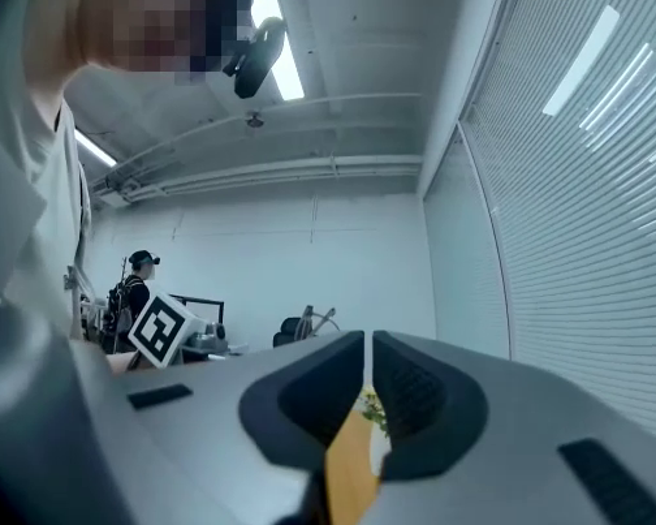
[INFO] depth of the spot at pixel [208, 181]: 8.3 ft
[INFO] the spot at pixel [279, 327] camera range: 7.6 ft
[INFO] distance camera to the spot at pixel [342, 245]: 7.7 ft
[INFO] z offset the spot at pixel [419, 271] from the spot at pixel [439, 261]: 1.4 ft
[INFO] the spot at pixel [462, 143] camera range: 3.0 ft
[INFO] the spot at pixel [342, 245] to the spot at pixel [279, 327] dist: 4.0 ft
